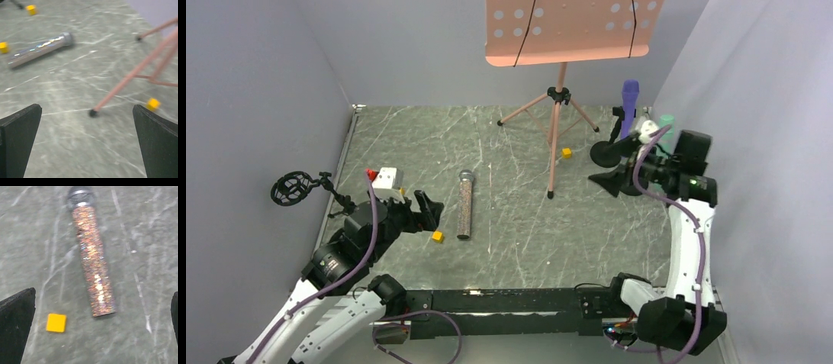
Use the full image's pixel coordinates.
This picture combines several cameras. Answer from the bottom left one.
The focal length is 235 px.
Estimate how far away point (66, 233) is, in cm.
41.6
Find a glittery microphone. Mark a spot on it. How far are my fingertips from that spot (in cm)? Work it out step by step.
Where the fingertips would meet: pixel (102, 293), depth ≈ 14.9 cm
Glittery microphone: pixel (92, 258), depth ≈ 37.6 cm
Forward = object depth - fingertip depth = 37.6 - 14.9 = 22.7 cm
Right of the fingertips ≈ -2.5 cm
Down from the fingertips ≈ -3.0 cm
Total distance = √(forward² + right² + down²) = √(22.7² + (-2.5)² + (-3.0)²) = 23.0 cm
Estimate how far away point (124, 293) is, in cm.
41.2
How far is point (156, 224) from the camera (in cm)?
48.1
